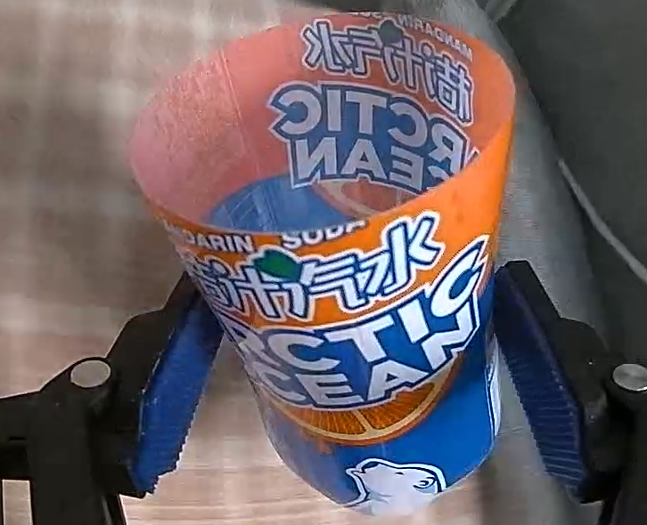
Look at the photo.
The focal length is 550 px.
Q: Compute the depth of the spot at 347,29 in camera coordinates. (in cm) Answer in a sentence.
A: Its depth is about 10.4 centimetres.
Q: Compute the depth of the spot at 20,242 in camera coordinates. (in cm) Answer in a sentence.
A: Its depth is about 17.2 centimetres.
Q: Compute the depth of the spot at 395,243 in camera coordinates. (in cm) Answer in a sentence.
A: Its depth is about 7.7 centimetres.
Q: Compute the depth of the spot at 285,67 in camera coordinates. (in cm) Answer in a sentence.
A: Its depth is about 10.7 centimetres.
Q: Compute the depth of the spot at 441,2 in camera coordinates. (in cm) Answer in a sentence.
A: Its depth is about 21.1 centimetres.
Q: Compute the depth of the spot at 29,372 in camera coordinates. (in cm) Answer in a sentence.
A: Its depth is about 16.4 centimetres.
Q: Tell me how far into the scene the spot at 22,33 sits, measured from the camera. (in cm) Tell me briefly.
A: Maybe 18.7 centimetres.
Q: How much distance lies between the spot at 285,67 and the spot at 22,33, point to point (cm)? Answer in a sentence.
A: They're about 14.9 centimetres apart.
